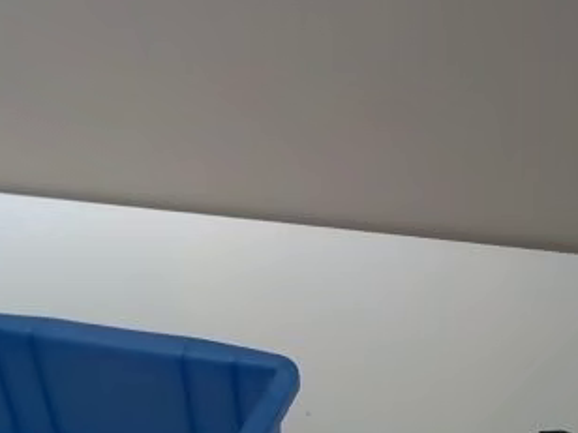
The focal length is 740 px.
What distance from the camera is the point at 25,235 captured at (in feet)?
1.94

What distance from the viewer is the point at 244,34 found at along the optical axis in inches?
21.56

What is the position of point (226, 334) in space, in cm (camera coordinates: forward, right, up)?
(45.3, -3.8, -7.2)

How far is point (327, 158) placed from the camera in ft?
1.86

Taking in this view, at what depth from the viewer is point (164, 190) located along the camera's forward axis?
0.63 metres

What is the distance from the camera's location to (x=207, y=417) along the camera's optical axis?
32.7 cm

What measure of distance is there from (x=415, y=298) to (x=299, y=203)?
15.3 centimetres

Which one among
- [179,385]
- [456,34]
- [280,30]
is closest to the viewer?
[179,385]

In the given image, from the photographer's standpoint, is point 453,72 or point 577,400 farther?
point 453,72

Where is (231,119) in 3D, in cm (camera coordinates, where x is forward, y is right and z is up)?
(58.1, -4.2, 7.4)

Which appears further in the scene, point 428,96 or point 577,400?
point 428,96

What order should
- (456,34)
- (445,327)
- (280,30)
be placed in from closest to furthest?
(445,327), (456,34), (280,30)

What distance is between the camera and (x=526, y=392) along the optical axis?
0.38 meters

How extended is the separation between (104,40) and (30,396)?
317mm

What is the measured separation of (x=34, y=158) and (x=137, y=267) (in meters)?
0.18

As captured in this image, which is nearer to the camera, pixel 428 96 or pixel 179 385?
pixel 179 385

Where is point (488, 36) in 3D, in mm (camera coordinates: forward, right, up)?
(490, 133, 120)

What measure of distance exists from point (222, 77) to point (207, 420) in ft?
1.01

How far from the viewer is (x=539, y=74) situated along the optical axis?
1.602 feet

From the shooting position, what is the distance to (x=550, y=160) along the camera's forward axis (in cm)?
51.0

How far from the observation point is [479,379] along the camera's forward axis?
1.302 ft

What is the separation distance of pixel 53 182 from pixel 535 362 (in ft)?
1.45

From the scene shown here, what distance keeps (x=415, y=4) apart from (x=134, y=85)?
229mm
